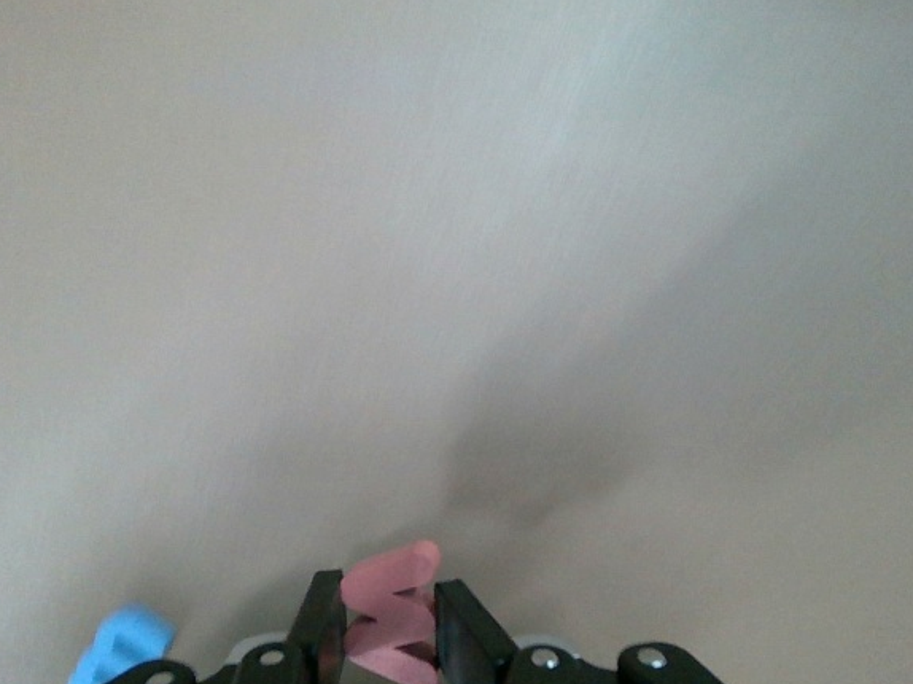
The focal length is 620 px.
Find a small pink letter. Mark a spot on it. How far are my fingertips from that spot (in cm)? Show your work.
Where the fingertips would meet: pixel (395, 601), depth: about 16.4 cm
Small pink letter: pixel (396, 619), depth: about 15.3 cm
Ahead = object depth - fingertip depth = 15.3 - 16.4 = -1.1 cm
Right of the fingertips: about 0.1 cm
Down from the fingertips: about 0.1 cm
Distance = sqrt(ahead^2 + right^2 + down^2) = sqrt((-1.1)^2 + 0.1^2 + 0.1^2) = 1.1 cm
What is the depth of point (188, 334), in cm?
21.2
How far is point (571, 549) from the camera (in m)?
0.213
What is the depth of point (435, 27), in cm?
19.9
